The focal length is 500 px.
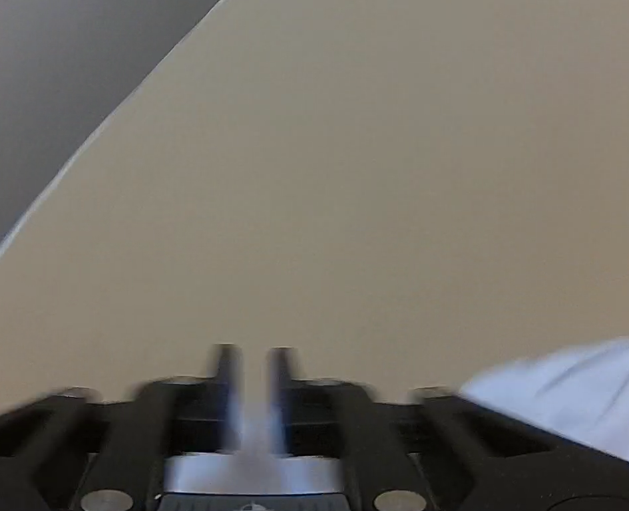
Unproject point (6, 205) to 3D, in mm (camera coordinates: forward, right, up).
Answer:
(1139, -824, 132)

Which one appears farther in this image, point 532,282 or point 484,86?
point 484,86

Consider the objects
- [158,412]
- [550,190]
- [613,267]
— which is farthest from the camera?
[550,190]

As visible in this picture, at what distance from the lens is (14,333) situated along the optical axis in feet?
1.02

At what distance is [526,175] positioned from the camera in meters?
0.23

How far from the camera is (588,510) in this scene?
54mm

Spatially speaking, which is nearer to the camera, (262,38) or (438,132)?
(438,132)

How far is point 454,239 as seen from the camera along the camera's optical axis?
23.0cm

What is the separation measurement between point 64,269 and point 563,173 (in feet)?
1.08

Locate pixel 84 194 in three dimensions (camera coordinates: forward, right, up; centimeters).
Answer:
(37.9, -19.1, 5.1)

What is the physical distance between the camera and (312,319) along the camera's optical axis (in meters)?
0.23

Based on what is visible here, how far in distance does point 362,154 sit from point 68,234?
0.23 metres

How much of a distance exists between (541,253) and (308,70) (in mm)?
228

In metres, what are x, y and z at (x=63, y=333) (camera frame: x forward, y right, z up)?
(0.291, -0.163, -0.052)

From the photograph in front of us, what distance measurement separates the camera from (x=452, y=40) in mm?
314

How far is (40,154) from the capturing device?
46.14 inches

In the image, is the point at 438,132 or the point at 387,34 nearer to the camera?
the point at 438,132

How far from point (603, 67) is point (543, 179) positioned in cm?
10.3

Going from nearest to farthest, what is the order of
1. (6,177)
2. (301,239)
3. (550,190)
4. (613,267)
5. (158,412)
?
(158,412) < (613,267) < (550,190) < (301,239) < (6,177)

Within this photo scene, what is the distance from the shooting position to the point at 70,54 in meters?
1.14

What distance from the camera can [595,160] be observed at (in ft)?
0.73

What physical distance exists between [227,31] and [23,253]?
0.29 m

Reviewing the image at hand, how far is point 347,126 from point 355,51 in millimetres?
86
